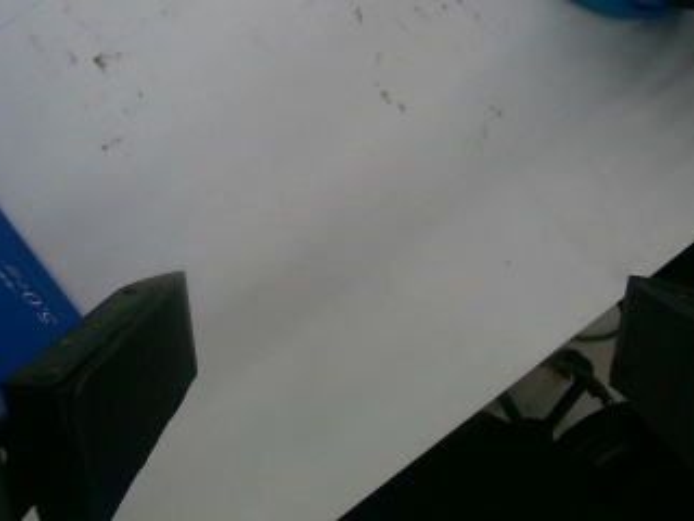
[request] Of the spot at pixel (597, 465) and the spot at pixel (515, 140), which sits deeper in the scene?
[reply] the spot at pixel (597, 465)
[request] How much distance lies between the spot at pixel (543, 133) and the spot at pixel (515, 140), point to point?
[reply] 16 mm
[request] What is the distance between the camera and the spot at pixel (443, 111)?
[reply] 247 mm
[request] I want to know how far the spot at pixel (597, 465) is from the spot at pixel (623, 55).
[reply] 379 mm
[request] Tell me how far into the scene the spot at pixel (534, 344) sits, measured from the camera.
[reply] 251 mm
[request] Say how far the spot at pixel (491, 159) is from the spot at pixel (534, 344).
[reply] 101 mm
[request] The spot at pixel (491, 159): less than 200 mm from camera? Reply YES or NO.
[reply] NO
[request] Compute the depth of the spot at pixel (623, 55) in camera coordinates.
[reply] 255 mm
